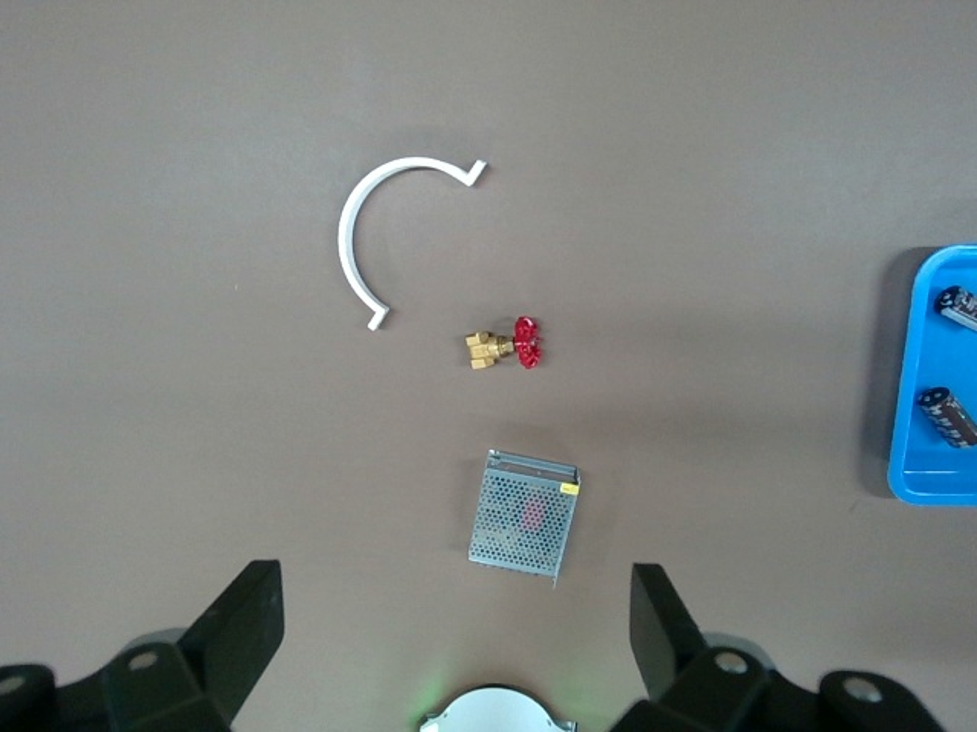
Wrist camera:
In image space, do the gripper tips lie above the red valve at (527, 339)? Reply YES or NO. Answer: NO
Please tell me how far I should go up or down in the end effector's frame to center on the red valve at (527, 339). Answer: up by 5.8cm
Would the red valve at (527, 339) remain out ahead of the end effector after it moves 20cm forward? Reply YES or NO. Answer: YES
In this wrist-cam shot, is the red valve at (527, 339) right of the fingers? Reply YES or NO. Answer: YES
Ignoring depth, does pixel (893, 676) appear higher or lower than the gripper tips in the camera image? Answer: lower
